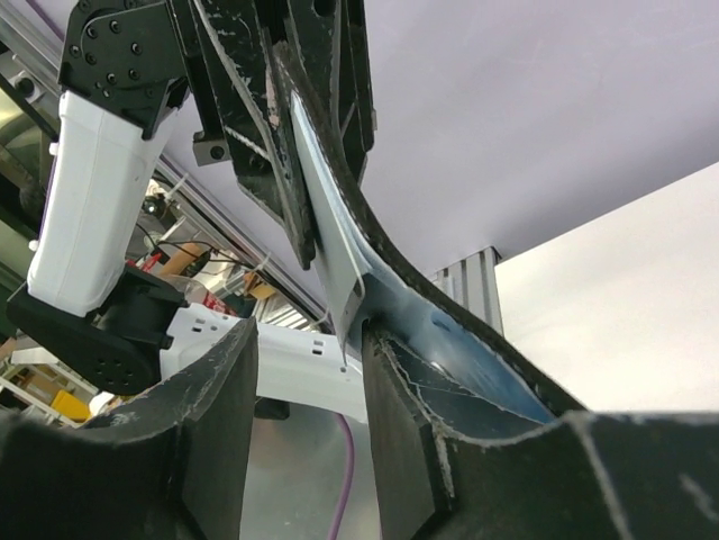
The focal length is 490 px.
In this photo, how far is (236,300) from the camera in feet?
3.86

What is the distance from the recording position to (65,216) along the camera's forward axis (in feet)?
1.02

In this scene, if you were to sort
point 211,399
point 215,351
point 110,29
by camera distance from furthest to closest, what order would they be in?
point 110,29, point 215,351, point 211,399

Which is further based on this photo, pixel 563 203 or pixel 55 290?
pixel 563 203

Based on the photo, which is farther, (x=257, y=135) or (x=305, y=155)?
(x=257, y=135)

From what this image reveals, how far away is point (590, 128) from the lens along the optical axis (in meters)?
0.59

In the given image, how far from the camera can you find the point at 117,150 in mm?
285

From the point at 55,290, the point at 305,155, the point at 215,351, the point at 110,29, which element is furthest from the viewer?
the point at 55,290

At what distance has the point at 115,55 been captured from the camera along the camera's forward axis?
24.3 cm

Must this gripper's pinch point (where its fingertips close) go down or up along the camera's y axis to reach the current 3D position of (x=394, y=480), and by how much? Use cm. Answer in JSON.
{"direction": "down", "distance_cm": 1.9}

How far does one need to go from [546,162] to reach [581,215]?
93mm

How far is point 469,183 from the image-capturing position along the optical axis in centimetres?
65.2

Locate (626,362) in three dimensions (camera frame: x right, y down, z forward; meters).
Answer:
(0.241, 0.085, 0.464)

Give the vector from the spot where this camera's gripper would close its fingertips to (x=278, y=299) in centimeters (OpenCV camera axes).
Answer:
(-16.8, 4.9, 92.2)

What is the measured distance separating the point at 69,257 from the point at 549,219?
57.5cm

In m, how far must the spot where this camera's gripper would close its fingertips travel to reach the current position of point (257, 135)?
0.08

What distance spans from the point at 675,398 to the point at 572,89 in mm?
339

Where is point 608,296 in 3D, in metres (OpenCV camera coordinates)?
(0.255, 0.027, 0.525)

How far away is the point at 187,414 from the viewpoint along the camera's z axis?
0.244 feet

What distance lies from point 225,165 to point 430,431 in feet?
2.18

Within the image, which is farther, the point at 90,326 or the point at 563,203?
the point at 563,203

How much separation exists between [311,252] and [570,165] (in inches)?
22.25

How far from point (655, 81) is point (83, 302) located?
0.61 m

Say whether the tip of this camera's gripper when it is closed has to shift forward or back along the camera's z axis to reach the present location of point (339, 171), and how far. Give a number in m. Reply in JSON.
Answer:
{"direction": "back", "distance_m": 0.027}

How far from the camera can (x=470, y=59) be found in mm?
552

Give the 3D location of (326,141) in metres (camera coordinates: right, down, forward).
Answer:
(-0.009, -0.034, 0.127)

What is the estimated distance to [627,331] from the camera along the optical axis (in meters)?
0.48
